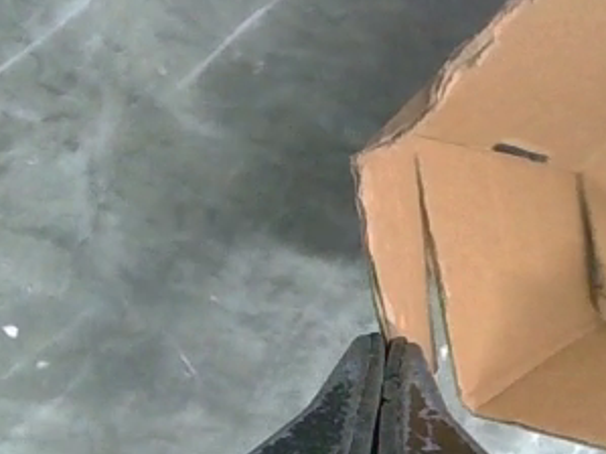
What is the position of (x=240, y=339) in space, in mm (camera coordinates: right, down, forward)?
(-16, 31, 243)

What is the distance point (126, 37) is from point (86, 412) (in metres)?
0.088

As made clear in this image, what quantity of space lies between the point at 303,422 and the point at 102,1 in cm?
13.1

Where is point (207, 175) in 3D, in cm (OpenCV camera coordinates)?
(-2.3, -1.3, 22.8)

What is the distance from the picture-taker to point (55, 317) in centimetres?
20.6

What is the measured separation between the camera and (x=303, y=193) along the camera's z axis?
25.2cm

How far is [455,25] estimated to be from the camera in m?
0.285

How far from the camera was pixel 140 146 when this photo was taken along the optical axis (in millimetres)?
214

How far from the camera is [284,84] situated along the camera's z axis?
0.790 ft

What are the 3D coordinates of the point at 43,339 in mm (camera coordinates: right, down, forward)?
(-57, 25, 205)

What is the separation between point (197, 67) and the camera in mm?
222

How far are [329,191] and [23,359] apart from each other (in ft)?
0.319

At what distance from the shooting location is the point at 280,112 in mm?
241

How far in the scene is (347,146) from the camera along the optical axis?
0.855 feet

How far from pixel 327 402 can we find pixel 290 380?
152mm

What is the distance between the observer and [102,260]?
0.696ft

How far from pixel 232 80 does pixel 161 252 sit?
4.7 cm

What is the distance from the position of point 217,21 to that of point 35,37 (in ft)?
0.154
